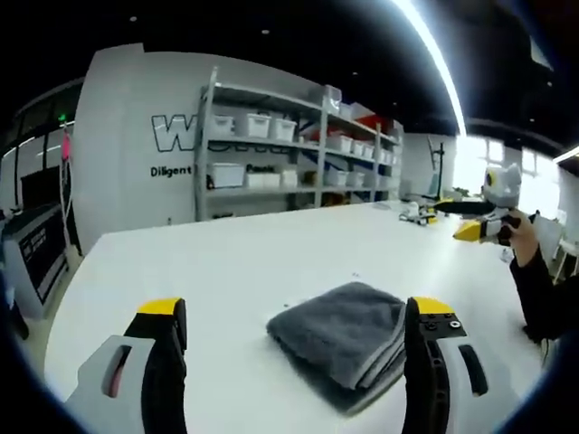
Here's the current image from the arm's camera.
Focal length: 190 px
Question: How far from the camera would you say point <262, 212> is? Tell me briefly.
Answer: It's roughly 2.93 m from the lens.

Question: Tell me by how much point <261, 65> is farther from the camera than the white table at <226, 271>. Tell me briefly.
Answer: It's 1.82 m deeper.

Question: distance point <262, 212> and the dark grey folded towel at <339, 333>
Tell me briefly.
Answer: I get 2.79 m.

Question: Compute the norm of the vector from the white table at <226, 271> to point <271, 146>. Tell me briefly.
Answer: Close to 2.53 m.

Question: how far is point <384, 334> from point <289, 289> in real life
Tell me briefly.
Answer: About 0.23 m.

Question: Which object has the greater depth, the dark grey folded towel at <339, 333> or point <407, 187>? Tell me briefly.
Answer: Looks like point <407, 187>.

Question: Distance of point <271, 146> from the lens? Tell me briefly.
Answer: Point <271, 146> sits about 2.67 m away.

